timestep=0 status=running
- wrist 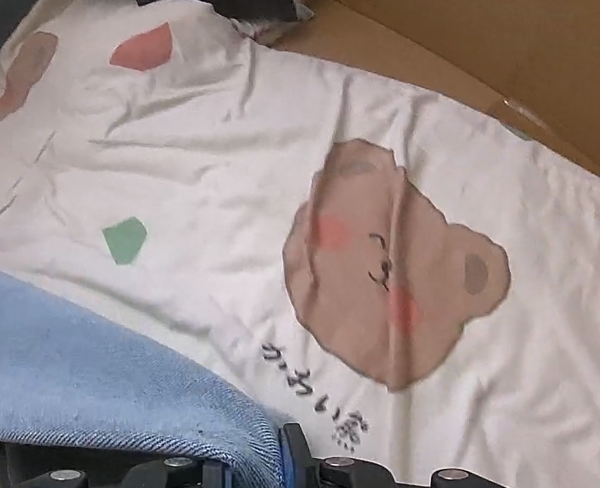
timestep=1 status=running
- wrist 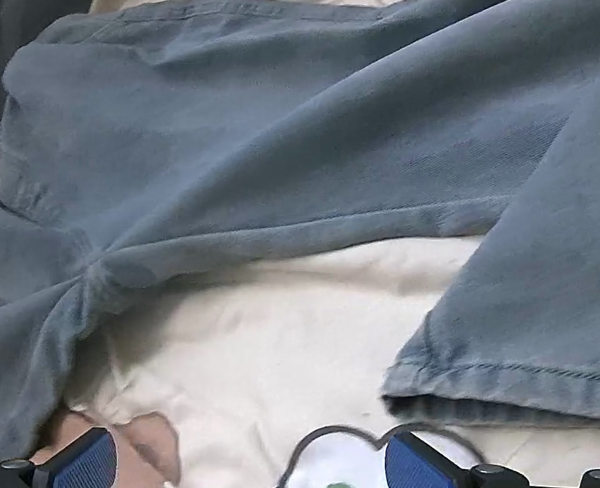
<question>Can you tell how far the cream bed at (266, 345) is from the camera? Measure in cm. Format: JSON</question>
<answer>{"value_cm": 28.5}</answer>
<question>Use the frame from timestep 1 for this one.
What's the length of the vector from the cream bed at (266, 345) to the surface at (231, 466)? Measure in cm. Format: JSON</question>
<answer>{"value_cm": 7.0}</answer>
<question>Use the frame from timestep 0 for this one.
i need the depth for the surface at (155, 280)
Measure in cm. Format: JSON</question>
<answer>{"value_cm": 43.3}</answer>
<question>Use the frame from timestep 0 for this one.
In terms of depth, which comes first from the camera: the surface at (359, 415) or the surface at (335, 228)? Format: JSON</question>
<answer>{"value": "surface at (359, 415)"}</answer>
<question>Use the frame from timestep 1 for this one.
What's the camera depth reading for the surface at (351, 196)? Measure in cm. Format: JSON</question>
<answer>{"value_cm": 28.8}</answer>
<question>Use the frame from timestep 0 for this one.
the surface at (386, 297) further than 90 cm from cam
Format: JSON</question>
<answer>{"value": false}</answer>
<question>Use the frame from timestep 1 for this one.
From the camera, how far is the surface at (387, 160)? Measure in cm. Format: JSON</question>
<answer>{"value_cm": 28.2}</answer>
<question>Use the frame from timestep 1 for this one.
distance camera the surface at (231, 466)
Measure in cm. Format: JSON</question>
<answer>{"value_cm": 25.7}</answer>
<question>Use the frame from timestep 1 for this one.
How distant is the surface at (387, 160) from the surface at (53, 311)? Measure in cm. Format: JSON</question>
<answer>{"value_cm": 23.9}</answer>
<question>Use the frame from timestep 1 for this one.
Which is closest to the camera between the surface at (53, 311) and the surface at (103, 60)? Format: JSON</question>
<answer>{"value": "surface at (53, 311)"}</answer>
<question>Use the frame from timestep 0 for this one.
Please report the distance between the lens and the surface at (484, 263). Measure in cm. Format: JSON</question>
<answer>{"value_cm": 41.6}</answer>
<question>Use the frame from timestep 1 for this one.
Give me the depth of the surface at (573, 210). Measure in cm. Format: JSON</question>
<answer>{"value_cm": 21.2}</answer>
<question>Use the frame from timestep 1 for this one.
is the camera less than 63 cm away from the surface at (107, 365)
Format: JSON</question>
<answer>{"value": true}</answer>
